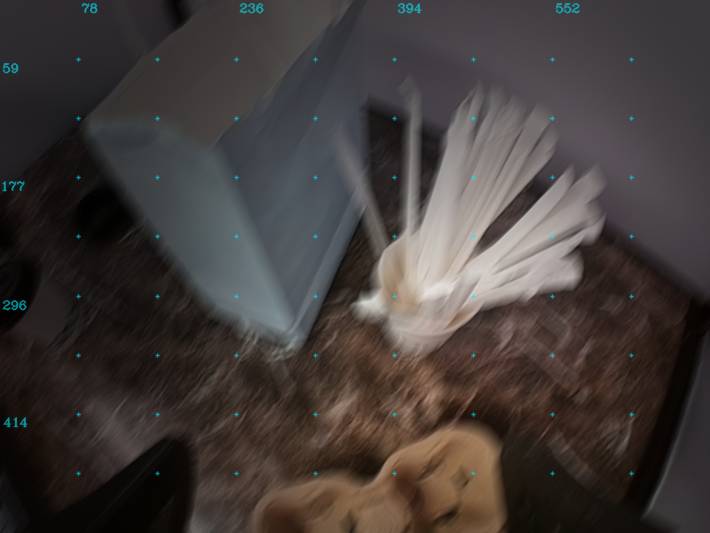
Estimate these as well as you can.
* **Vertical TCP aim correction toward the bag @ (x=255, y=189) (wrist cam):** up
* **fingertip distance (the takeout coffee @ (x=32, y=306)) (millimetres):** 398
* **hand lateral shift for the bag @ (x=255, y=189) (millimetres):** left: 48
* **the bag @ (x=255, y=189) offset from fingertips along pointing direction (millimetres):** 130
